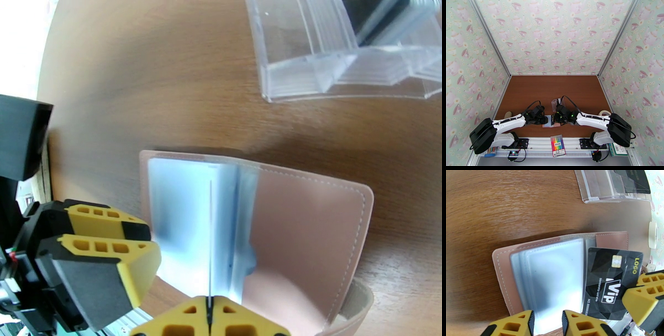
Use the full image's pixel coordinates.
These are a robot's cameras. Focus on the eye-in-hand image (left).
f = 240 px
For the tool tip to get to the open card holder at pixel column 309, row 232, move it 3.7 cm right, 2.4 cm up and 1.5 cm forward.
